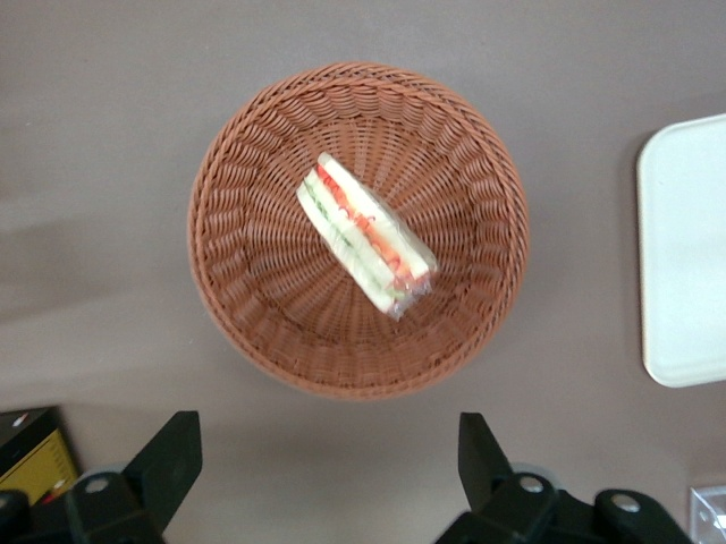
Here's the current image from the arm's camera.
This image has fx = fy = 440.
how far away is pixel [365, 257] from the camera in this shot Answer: Its depth is about 0.32 m.
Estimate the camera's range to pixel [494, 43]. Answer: Depth: 0.38 m.
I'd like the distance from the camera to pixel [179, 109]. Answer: That's 0.40 m.
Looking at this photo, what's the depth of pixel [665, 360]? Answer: Maybe 0.46 m.
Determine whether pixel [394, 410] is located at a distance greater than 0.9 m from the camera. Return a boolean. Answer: False
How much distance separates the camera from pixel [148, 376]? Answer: Estimated at 0.48 m.
